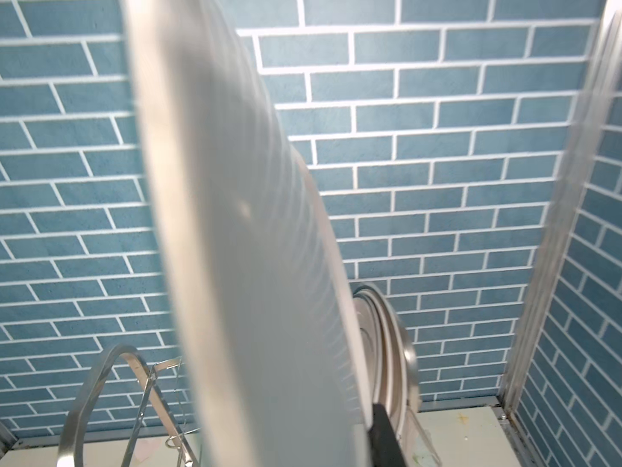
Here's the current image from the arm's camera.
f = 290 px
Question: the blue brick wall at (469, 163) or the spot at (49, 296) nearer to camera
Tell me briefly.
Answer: Going with the blue brick wall at (469, 163).

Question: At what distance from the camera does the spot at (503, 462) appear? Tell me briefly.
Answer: The spot at (503, 462) sits about 52.3 cm away.

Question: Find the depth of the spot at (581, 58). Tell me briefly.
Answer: 38.4 cm.

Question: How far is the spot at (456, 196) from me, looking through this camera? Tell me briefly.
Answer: I'd estimate 47.7 cm.

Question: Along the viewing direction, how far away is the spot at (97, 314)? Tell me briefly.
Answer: Somewhere near 60.6 cm.

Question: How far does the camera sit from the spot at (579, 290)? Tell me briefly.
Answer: Estimated at 43.6 cm.

